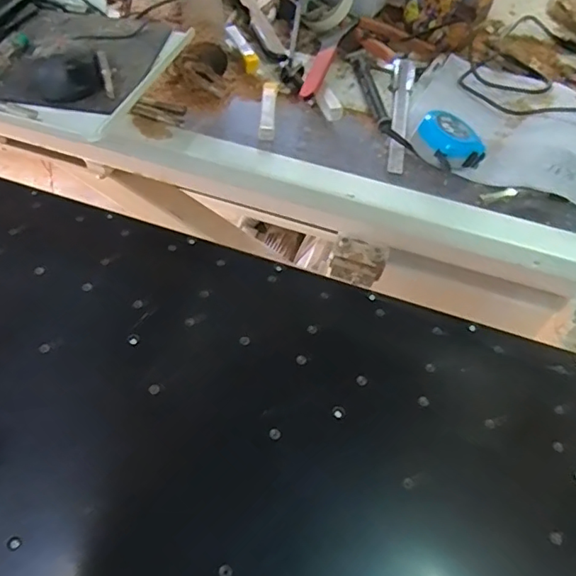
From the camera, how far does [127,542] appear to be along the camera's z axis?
1.625 feet

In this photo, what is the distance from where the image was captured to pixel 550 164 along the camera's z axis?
2.111 ft

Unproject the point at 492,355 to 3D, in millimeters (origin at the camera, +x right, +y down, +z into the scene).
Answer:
(238, 80, 659)

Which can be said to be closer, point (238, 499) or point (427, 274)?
point (238, 499)

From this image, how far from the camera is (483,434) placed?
0.596 meters

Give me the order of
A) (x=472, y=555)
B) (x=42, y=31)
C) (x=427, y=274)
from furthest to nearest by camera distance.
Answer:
(x=427, y=274) > (x=42, y=31) > (x=472, y=555)

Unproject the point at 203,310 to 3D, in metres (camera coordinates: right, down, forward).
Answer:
(-0.105, 0.028, 0.655)

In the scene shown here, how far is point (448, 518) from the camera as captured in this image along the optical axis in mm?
537

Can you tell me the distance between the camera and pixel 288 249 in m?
1.621

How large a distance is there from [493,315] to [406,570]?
669 mm

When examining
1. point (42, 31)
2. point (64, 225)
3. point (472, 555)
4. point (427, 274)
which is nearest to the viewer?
point (472, 555)

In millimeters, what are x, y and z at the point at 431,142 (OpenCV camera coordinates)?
(157, -161, 619)

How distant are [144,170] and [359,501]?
0.802 m

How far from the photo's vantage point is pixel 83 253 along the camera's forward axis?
0.688 m

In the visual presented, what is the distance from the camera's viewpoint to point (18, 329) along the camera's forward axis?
0.603 meters

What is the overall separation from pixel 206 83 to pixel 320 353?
0.361 meters

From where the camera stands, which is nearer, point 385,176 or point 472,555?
point 472,555

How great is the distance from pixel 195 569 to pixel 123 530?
7.9 cm

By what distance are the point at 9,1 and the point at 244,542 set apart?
2.070 feet

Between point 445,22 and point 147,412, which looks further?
point 445,22

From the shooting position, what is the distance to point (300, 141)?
67.1 centimetres

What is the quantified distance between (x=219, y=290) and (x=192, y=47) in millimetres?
297

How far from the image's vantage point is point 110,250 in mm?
695
